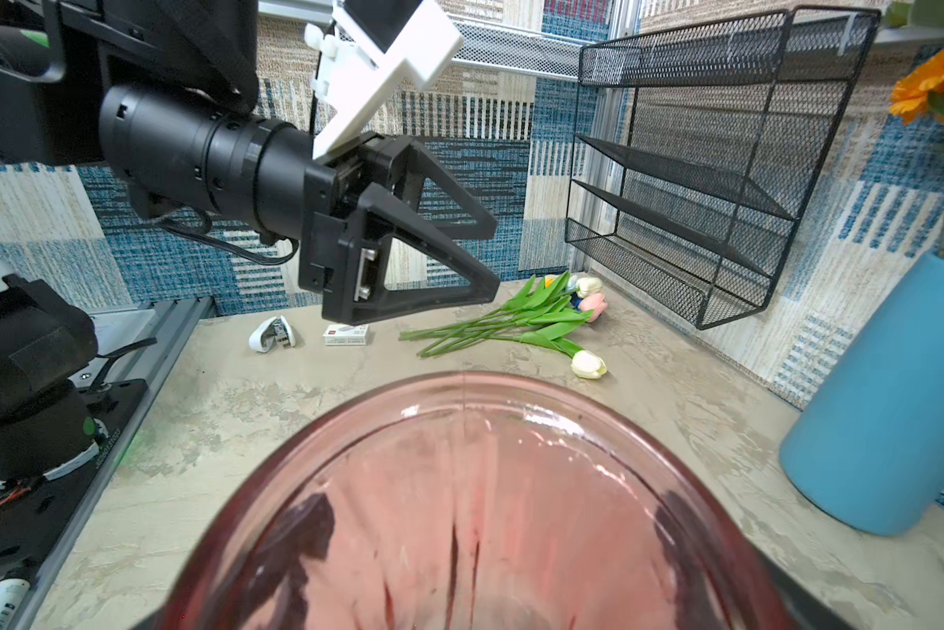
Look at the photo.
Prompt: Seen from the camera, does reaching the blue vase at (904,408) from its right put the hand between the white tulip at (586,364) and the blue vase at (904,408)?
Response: no

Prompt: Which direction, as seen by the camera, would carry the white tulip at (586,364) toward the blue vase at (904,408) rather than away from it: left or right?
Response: right

